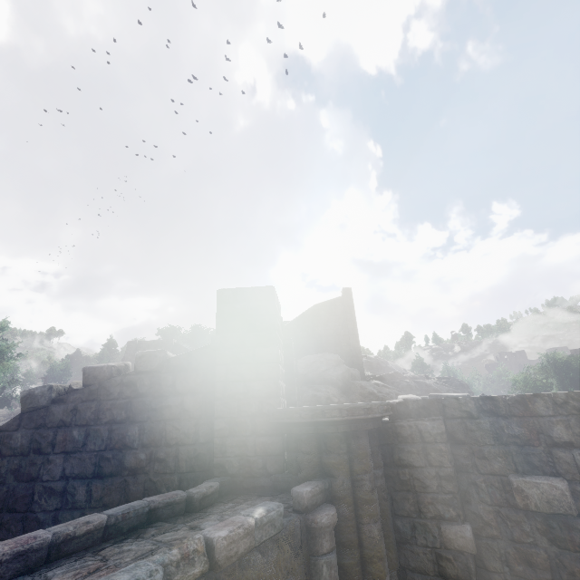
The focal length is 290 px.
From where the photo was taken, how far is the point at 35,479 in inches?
224

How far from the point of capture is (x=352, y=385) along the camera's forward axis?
30359 millimetres

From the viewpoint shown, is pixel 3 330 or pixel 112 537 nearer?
pixel 112 537

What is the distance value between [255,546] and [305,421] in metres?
1.88

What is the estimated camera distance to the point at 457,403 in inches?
202

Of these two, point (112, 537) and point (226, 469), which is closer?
point (112, 537)

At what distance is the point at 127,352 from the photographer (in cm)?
3769

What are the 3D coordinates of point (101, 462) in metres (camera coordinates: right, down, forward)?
(-3.73, 3.41, 5.72)

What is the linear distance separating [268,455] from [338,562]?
180 cm

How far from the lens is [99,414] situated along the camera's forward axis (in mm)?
6039

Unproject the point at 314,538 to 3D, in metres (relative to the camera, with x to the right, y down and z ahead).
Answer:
(0.33, 3.33, 3.88)

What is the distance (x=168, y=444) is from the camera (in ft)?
18.9

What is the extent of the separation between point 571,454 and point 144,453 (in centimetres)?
712

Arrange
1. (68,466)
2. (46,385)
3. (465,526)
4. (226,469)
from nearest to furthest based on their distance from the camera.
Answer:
(465,526), (226,469), (68,466), (46,385)

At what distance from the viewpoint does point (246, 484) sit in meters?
5.18

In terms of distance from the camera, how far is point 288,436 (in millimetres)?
5359

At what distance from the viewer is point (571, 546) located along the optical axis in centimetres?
391

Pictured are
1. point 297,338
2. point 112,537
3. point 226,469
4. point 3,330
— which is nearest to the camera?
point 112,537

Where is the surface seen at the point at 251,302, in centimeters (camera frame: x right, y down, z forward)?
(-85, 27, 636)

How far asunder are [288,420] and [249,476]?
1.38 meters

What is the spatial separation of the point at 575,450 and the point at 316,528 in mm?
3788

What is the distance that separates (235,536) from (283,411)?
2242mm

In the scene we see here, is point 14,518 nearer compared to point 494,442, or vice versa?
point 494,442
